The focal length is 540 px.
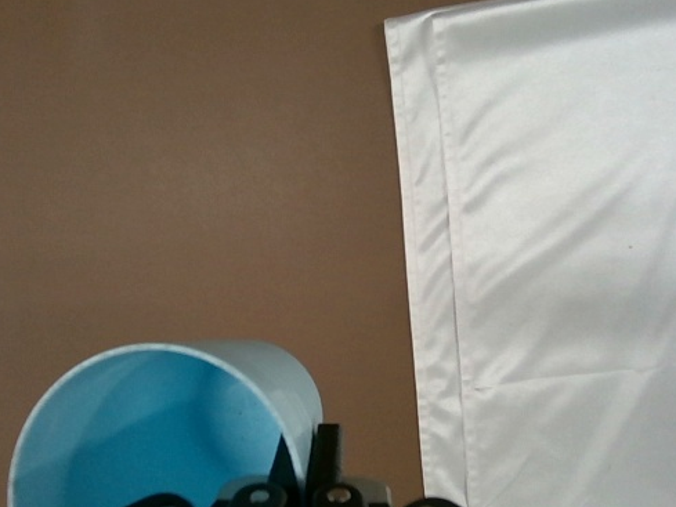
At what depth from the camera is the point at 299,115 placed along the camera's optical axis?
1.669 feet

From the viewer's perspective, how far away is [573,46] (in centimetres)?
46.6

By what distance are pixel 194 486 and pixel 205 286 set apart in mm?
359

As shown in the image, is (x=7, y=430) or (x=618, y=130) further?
(x=7, y=430)

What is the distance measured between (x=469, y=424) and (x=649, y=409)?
0.17m

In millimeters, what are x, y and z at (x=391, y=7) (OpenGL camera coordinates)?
(49, 222, -486)

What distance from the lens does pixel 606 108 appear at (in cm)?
46.8

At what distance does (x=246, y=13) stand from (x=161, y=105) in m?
0.12

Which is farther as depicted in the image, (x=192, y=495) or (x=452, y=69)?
(x=452, y=69)

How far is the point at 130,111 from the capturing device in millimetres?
531

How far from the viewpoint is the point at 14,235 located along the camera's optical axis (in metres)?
0.56

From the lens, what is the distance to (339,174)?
510mm

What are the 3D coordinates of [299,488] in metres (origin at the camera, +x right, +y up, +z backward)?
(-0.009, -0.057, -0.129)

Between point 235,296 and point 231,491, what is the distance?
1.357 feet

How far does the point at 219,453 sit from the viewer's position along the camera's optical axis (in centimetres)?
20.9

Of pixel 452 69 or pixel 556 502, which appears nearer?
pixel 452 69

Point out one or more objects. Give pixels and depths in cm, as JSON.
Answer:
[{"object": "brown desk", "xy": [136, 137], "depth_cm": 53.3}, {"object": "cup", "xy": [149, 448], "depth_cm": 18.6}, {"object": "cloth", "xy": [590, 276], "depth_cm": 48.6}]

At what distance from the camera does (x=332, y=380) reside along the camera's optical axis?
0.53m
